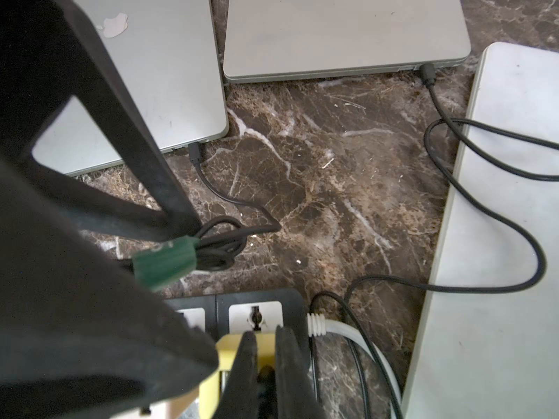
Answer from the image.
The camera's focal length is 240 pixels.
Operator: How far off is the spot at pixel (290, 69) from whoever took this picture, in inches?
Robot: About 8.3 in
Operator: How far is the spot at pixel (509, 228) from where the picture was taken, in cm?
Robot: About 16.3 cm
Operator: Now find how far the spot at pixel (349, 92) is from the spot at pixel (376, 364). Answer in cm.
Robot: About 20.1 cm
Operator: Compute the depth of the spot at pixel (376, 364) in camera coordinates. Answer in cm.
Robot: About 15.8 cm
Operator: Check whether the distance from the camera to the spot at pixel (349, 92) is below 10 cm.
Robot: No
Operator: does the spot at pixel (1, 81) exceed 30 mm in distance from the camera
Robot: Yes
